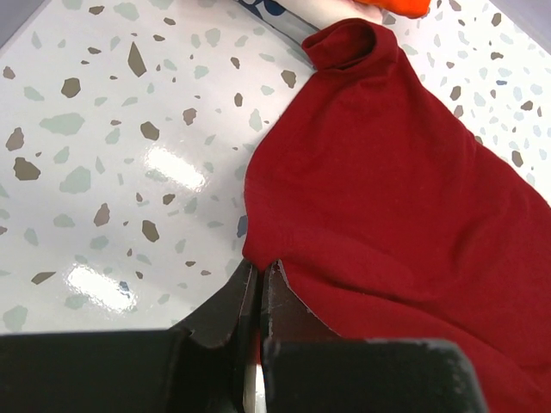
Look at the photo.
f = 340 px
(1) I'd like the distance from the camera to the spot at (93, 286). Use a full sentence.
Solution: The estimated depth of the spot at (93, 286) from the camera is 289mm.
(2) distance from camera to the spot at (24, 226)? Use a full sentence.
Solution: Measured from the camera, the spot at (24, 226) is 280mm away.
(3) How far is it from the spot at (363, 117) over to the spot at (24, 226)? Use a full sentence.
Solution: distance from the spot at (363, 117) to the spot at (24, 226) is roughly 334mm
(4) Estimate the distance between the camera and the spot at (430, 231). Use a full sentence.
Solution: In this image, the depth of the spot at (430, 231) is roughly 372mm.
